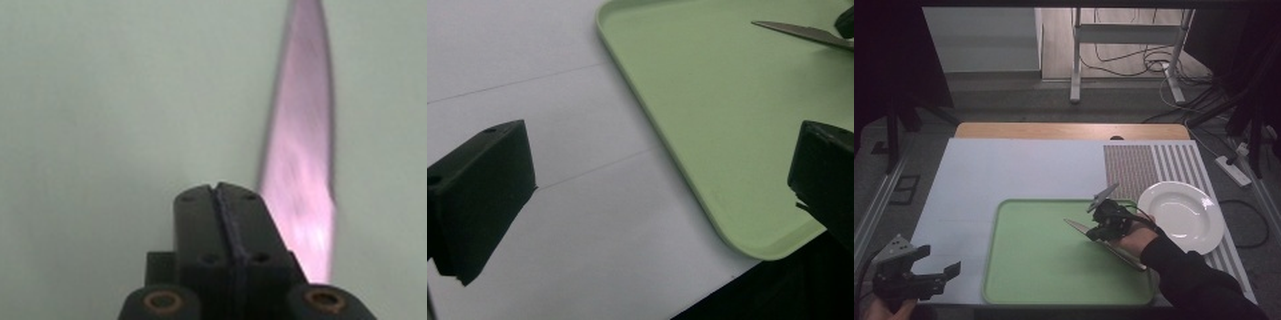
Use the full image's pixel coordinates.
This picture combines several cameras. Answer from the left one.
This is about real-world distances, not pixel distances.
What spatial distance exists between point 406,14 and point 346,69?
0.02m

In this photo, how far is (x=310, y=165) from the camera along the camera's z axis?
0.441ft

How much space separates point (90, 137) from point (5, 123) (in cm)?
2.8

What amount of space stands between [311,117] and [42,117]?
0.08 m

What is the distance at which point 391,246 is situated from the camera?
5.03 inches

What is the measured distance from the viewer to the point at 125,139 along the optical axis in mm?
140

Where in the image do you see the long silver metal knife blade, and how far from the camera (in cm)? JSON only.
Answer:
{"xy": [303, 141], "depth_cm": 13.7}

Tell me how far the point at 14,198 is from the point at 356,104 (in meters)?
0.10

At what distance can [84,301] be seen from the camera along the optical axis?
12.8cm

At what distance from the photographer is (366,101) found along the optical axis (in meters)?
0.14

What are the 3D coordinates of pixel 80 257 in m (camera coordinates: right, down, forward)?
(-0.038, 0.028, 0.131)

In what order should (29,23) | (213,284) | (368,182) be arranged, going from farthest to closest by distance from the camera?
(29,23)
(368,182)
(213,284)

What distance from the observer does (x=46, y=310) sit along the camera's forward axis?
0.13 meters

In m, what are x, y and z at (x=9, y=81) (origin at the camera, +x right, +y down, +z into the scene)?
(-0.065, -0.025, 0.147)

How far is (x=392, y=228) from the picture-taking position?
5.07 inches

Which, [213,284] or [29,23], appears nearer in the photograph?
[213,284]

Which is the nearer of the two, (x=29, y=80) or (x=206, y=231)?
(x=206, y=231)

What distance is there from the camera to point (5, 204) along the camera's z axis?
13.7 centimetres
